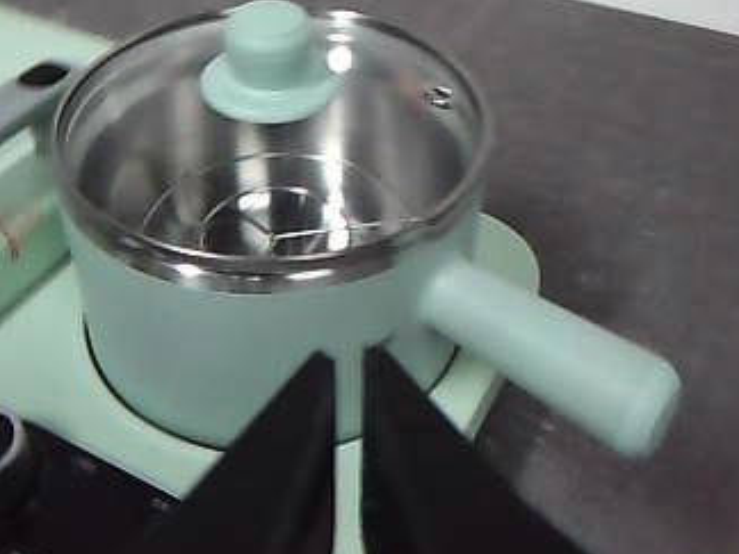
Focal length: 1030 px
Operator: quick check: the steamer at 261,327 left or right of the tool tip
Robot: Left.
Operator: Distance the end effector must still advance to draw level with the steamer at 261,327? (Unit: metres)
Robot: 0.179 m.
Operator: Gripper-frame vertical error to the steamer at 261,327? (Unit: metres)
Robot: Down: 0.102 m.
